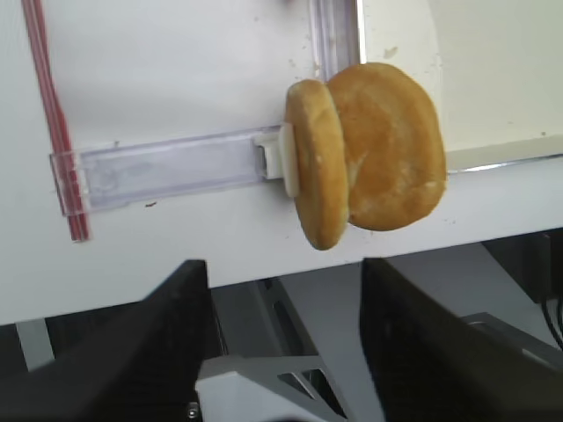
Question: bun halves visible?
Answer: Yes.

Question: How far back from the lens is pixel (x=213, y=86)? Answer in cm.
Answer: 26.8 centimeters.

